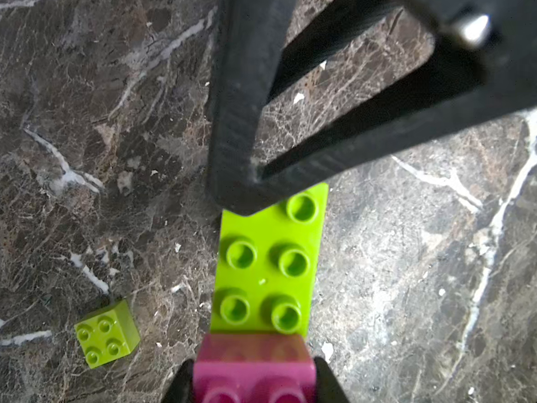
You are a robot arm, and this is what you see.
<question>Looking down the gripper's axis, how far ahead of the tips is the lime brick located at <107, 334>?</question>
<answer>8.5 centimeters</answer>
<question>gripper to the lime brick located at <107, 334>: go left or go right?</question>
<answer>left</answer>
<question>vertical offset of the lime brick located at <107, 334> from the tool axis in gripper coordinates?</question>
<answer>down by 8.4 centimeters</answer>
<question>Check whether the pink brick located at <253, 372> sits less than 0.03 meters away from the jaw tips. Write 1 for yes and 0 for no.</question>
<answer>1</answer>
